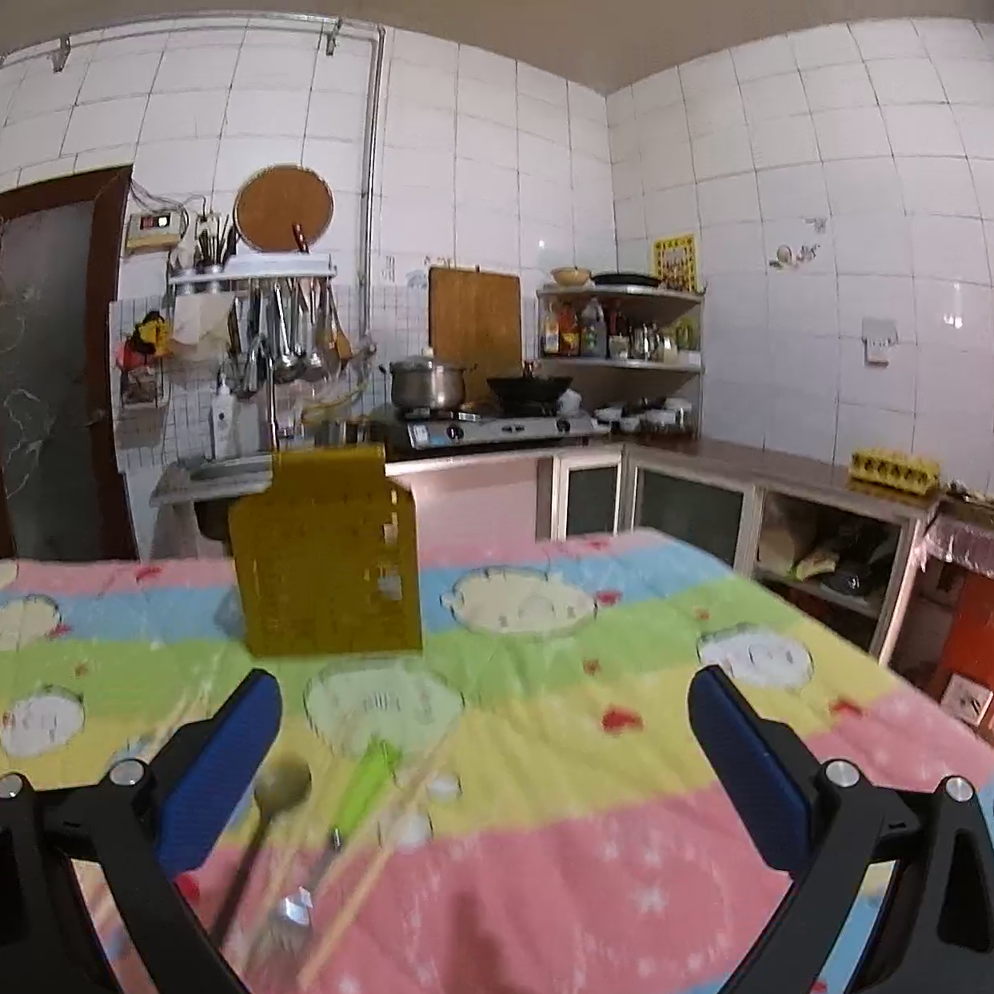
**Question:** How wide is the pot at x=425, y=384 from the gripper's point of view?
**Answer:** ~9.1 inches.

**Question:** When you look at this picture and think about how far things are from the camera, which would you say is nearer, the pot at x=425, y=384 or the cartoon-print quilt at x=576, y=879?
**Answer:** The cartoon-print quilt.

